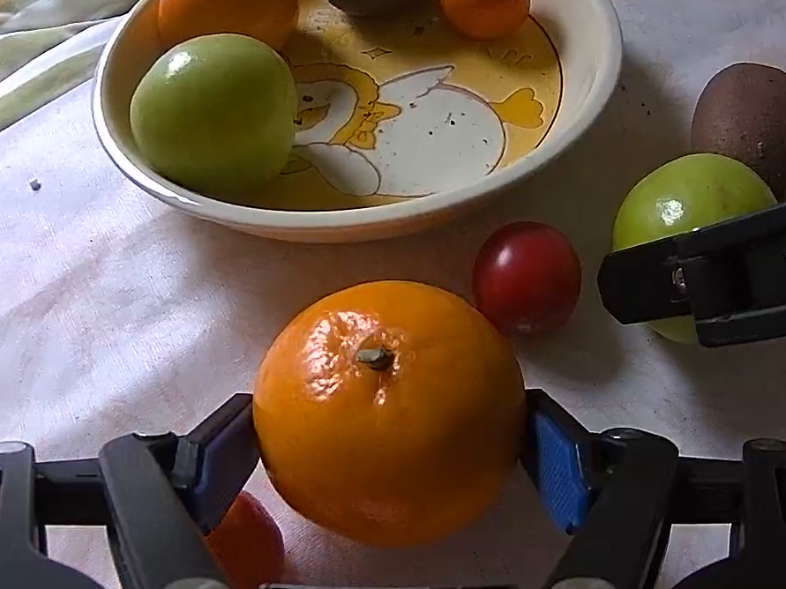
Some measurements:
If I put my fingers on the right side of the tomato at (x=529, y=267), from the camera's view, are they between the tomato at (x=529, y=267) and the green apple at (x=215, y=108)?
no

If a pan meant to centre the green apple went the wrong way, which edge of the view would the green apple drift toward, left or right?
left

Would the centre of the photo get closer to the tomato at (x=529, y=267) if the tomato at (x=529, y=267) were nudged slightly leftward?
yes

